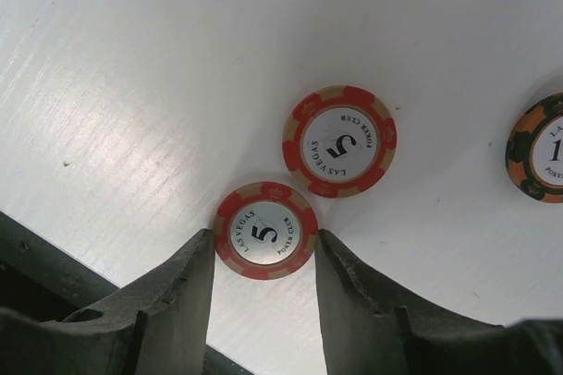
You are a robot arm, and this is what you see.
### What is the Euclidean distance from the gripper fingertips to the red chip at [266, 230]?
around 0.2 cm

